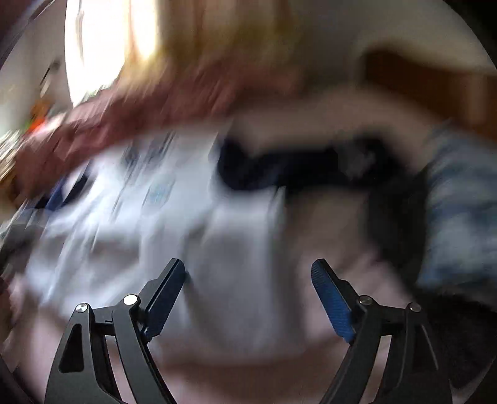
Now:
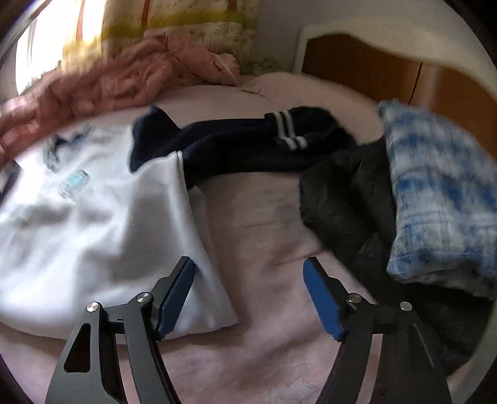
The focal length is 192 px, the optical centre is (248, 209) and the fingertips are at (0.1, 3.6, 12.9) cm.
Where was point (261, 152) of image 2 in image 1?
[327, 176]
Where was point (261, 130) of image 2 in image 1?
[326, 156]
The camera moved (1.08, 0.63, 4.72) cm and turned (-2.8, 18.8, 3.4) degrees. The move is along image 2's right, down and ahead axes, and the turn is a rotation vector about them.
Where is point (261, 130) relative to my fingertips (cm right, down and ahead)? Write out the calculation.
Match in image 1: (326, 156)
Lens distortion: too large to triangulate
Estimated depth ≈ 29.9 cm
Right of the camera ≈ 2.1 cm
Down from the camera ≈ -13.1 cm
From the fingertips = (right, down, depth) - fingertips = (2.1, -13.1, 29.9) - (0.1, 3.6, 12.9) = (2.0, -16.7, 17.0) cm
Would closing now pinch that exact spot? no
